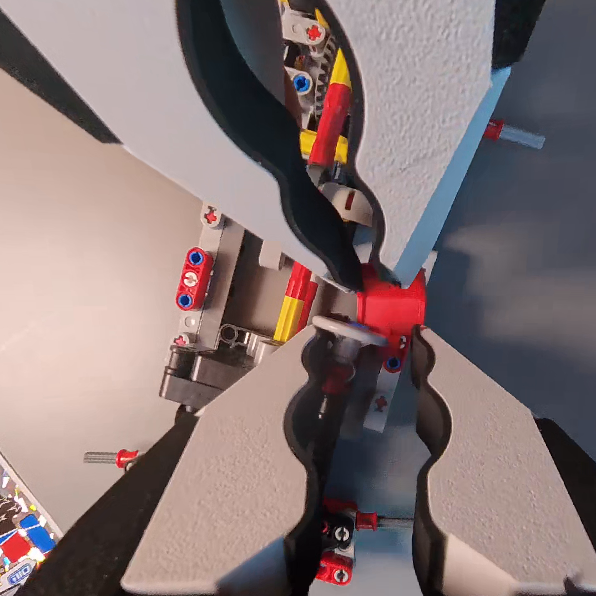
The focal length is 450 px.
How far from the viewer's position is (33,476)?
0.206m

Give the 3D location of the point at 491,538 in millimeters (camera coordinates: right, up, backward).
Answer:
(30, -38, -60)

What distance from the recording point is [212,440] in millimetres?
89

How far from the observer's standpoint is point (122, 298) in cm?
20.3

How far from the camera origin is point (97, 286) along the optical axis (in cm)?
20.6

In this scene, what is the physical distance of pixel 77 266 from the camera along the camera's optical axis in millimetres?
208

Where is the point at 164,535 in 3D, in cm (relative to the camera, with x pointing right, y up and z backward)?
(-2.0, -3.8, -6.9)

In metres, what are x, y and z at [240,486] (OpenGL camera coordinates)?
(-0.009, -0.034, -0.076)

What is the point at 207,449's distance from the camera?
86mm

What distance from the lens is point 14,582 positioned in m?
0.203

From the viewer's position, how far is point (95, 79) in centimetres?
7.7

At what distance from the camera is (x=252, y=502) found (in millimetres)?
73
